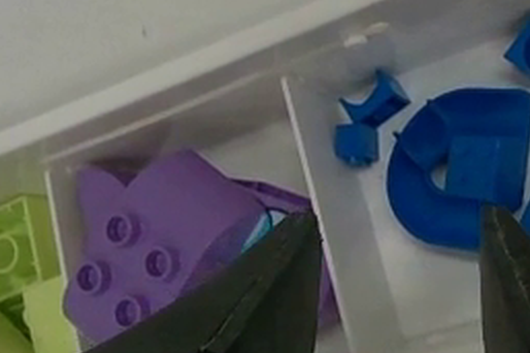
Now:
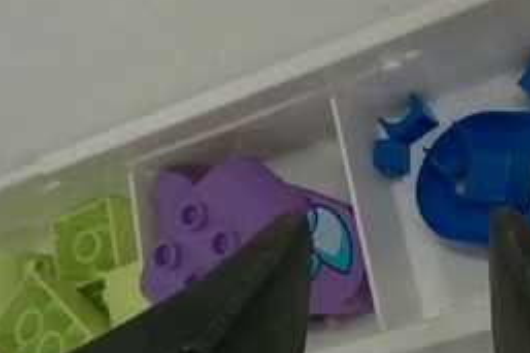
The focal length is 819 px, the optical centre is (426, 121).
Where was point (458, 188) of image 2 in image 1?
[438, 182]
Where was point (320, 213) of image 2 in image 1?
[275, 217]
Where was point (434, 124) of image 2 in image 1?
[404, 103]
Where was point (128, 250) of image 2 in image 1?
[51, 262]
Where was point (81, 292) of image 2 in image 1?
[0, 308]
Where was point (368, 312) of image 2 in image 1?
[336, 325]
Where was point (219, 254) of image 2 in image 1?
[156, 276]
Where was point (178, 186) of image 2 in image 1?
[105, 189]
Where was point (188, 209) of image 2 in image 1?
[115, 222]
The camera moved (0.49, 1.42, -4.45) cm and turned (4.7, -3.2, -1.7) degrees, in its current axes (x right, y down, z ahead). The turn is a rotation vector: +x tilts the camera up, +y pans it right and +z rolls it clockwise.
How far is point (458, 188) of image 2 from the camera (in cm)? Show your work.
In image 1: (438, 182)
Lens distortion: small
Corrected for the turn = (438, 182) rotated by (-4.7, 3.2, 1.7) degrees = (481, 251)
Parallax in y = 251 - 188 = 63 px
Pixels from centre = 251 - 121 = 130 px
Depth = (focal length * move down - pixels from centre * move ahead) / parallax = (819 * 1.42 - 130 * (-4.45)) / 63 = (1162.98 - (-578.5)) / 63 = 1741.48 / 63 = 27.6 cm
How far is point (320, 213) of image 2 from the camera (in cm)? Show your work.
In image 1: (275, 217)
Lens distortion: small
Corrected for the turn = (275, 217) rotated by (-4.7, 3.2, 1.7) degrees = (316, 281)
Parallax in y = 281 - 213 = 68 px
Pixels from centre = 281 - 121 = 160 px
Depth = (focal length * move down - pixels from centre * move ahead) / parallax = (819 * 1.42 - 160 * (-4.45)) / 68 = (1162.98 - (-712)) / 68 = 1874.98 / 68 = 27.6 cm
